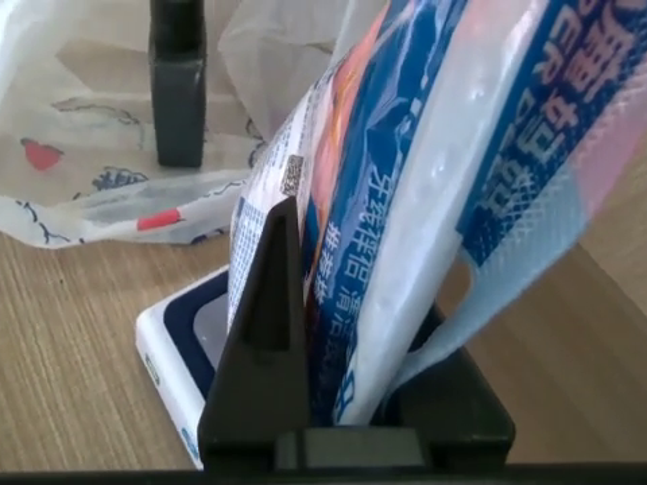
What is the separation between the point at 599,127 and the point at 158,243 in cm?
28.4

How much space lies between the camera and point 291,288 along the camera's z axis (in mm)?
87

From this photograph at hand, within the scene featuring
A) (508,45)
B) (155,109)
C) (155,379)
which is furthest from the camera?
(155,109)

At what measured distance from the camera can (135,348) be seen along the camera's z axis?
0.260 meters

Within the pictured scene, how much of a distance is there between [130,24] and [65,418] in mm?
306

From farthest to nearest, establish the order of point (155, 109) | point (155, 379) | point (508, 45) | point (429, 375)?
1. point (155, 109)
2. point (155, 379)
3. point (429, 375)
4. point (508, 45)

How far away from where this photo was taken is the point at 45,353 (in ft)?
0.797

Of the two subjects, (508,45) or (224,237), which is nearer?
(508,45)

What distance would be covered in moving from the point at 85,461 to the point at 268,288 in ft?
0.680

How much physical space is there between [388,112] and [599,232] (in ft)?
1.255

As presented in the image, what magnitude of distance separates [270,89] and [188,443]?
0.949 ft

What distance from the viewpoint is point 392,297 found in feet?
0.220

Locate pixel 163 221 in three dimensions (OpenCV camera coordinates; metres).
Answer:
(-0.100, -0.013, 0.268)

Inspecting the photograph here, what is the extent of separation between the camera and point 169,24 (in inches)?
9.76

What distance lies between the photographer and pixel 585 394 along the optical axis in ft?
1.122

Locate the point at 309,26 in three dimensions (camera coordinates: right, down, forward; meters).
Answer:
(-0.012, -0.179, 0.362)

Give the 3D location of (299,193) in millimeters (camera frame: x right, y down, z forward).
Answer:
(-6, -13, 114)

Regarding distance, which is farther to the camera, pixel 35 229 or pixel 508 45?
pixel 35 229

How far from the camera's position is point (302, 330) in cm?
8.0

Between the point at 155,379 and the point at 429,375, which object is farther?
the point at 155,379

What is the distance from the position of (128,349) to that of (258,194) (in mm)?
176

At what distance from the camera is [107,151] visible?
1.077 ft

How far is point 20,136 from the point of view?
0.299 meters
